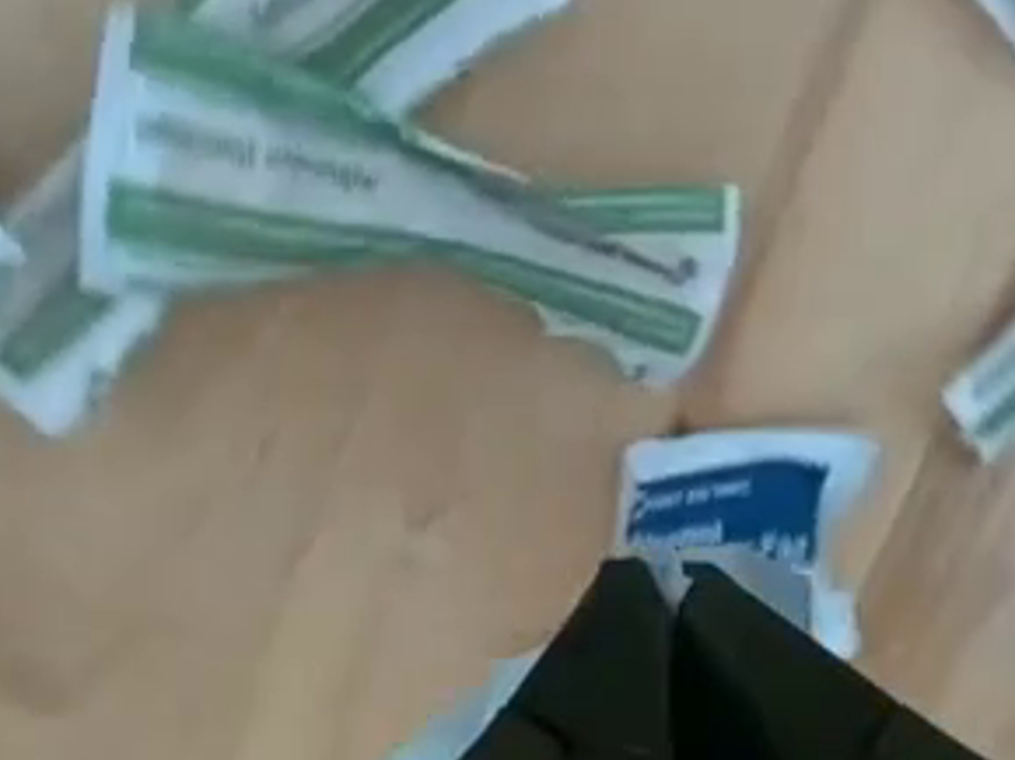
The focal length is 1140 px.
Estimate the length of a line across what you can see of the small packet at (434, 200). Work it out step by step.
Actual size ≈ 8.5 cm
Edges: (91, 142), (736, 251)
Size in the image = √((736 - 91)² + (251 - 142)²) = 654 px
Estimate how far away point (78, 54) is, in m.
0.134
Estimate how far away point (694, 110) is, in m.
0.157
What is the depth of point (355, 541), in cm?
16.3
